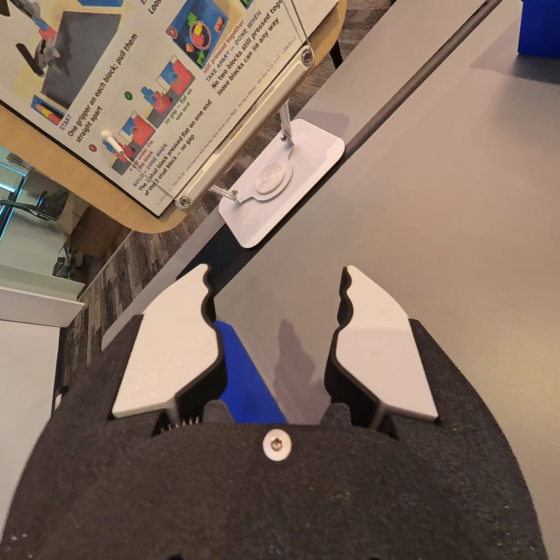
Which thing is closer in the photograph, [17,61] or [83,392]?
[83,392]

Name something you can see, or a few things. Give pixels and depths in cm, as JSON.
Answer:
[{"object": "grey table", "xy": [423, 273], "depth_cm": 24.0}, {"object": "picture instruction board", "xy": [151, 91], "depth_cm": 22.6}, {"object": "blue bin", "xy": [539, 27], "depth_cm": 22.5}]

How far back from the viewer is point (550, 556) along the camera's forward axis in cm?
14.9

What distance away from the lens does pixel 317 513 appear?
41 mm

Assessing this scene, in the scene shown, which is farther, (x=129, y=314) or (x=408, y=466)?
(x=129, y=314)

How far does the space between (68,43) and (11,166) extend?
20.324 feet

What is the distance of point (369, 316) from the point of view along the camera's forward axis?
0.090 meters

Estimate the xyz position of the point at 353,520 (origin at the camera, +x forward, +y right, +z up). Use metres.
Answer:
(0.040, 0.013, -0.041)

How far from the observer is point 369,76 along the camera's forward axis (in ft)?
1.215

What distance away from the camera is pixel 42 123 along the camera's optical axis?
22.0 cm

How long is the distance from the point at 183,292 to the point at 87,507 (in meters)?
0.069

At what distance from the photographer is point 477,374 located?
194 mm

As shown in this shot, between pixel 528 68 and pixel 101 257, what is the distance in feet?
11.905

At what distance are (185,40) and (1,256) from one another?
13.845 feet

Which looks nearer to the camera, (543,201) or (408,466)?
(408,466)

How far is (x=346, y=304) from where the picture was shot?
98 millimetres

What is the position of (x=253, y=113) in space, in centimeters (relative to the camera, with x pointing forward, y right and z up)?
(25.2, -2.9, 17.9)

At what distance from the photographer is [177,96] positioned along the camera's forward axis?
0.762 feet
